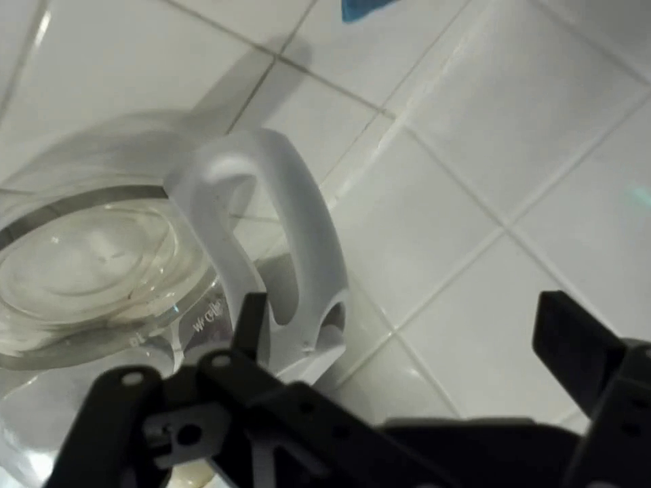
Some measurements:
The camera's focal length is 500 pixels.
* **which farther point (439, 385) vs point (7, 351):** point (439, 385)
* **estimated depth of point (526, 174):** 13 in
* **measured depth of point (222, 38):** 9 in
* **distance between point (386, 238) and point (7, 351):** 10 in
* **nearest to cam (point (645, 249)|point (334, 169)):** point (645, 249)
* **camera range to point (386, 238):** 15 in
